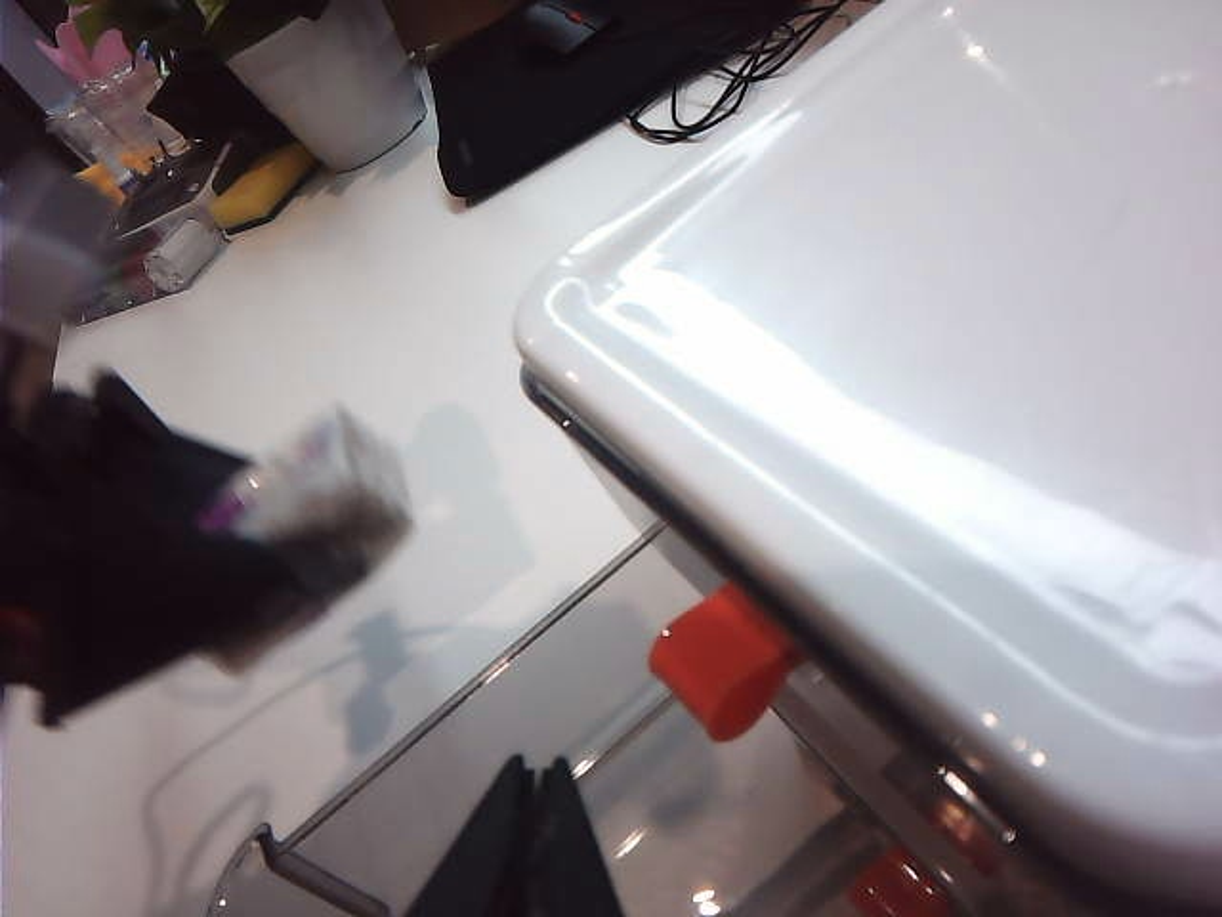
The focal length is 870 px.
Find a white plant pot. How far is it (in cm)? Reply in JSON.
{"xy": [337, 75], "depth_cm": 78.4}
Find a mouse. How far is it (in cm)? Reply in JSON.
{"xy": [562, 33], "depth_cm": 69.9}
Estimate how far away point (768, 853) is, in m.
0.233
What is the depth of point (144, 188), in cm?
100.0
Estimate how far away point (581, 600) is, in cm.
32.7
